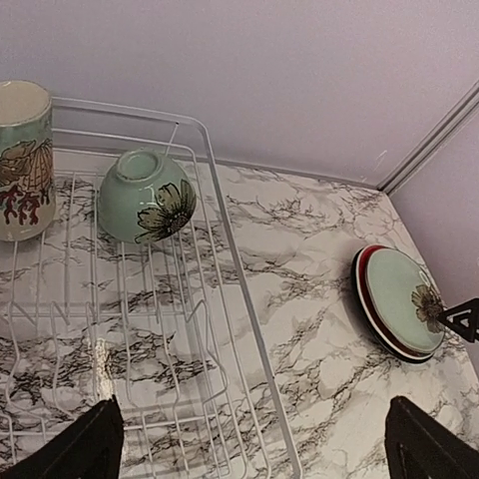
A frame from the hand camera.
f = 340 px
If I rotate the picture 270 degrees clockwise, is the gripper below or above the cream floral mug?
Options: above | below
above

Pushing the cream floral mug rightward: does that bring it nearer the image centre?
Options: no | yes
yes

